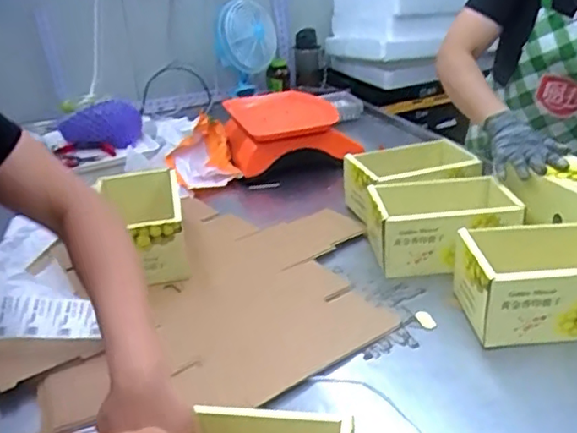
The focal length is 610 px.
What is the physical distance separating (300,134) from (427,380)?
2.199 ft

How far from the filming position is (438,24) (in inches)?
67.10

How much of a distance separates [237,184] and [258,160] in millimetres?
72

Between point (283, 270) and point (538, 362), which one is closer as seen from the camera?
point (538, 362)

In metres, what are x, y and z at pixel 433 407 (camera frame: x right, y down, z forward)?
(0.178, 0.233, 0.744)

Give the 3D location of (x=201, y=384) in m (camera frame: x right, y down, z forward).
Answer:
(-0.112, 0.215, 0.780)

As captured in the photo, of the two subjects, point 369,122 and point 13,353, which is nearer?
point 13,353

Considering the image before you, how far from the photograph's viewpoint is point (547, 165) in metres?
0.984

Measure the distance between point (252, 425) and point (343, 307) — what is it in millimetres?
337

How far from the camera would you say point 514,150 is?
1.027 metres

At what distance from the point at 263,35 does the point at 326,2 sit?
1.251ft

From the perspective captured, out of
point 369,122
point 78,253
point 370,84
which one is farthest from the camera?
point 370,84

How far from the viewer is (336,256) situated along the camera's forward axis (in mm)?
1050

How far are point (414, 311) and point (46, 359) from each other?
52.2cm

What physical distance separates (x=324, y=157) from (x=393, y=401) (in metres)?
0.695

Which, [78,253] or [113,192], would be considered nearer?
[78,253]

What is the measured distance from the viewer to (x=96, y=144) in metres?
1.312

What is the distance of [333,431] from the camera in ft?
1.910

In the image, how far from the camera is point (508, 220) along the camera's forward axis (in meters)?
0.940

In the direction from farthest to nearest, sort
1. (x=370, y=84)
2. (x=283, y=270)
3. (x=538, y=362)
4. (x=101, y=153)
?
(x=370, y=84), (x=101, y=153), (x=283, y=270), (x=538, y=362)

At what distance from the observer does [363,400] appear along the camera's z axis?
74.8 cm

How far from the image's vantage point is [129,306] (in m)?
0.630

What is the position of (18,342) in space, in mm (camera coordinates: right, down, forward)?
(-359, 167, 808)
